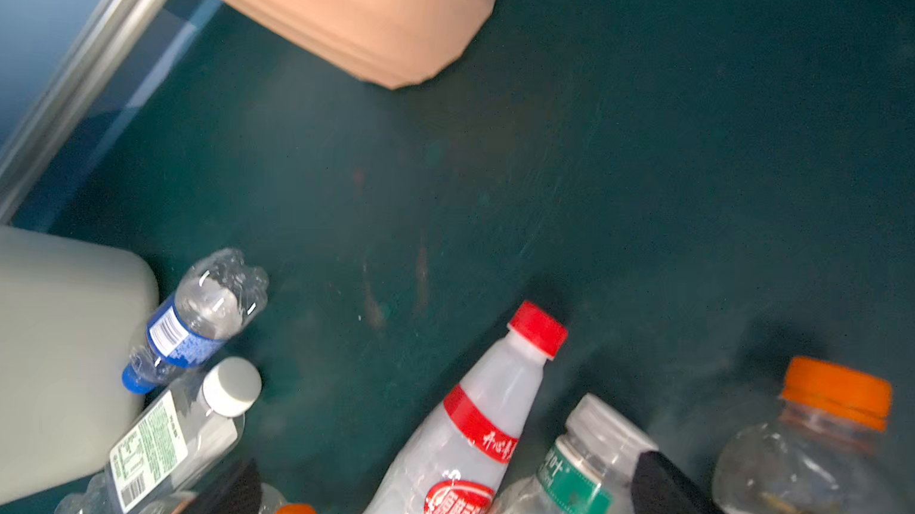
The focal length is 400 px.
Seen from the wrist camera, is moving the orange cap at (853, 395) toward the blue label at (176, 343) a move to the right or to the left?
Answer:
left
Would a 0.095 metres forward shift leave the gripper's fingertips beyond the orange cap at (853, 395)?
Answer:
Yes
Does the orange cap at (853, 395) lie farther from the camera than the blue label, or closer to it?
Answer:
closer
